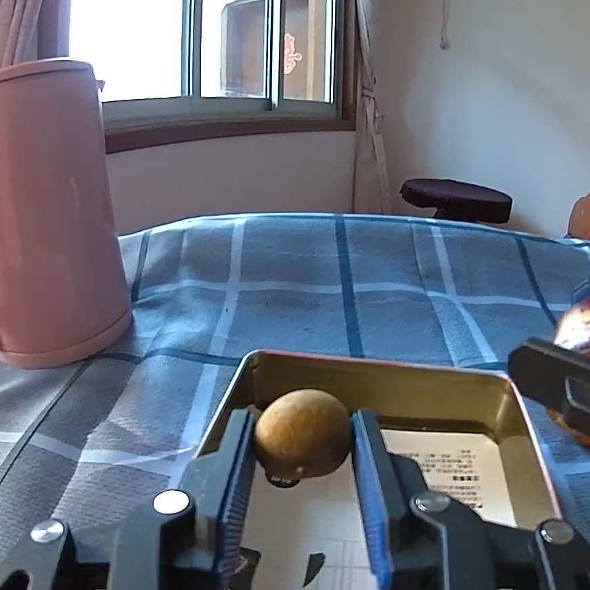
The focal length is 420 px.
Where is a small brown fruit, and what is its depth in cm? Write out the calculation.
Pixel: (305, 433)
Edges: (254, 441), (351, 426)
Apparent span = sqrt((351 - 254)^2 + (441 - 426)^2) = 98 px
True span: about 2.6 cm
Distance = focal length * true span / apparent span = 420 * 2.6 / 98 = 11.1 cm
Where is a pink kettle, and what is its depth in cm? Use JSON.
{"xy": [46, 285], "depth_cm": 26.8}
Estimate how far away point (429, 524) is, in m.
0.07
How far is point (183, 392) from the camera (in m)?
0.26
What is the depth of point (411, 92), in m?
2.24
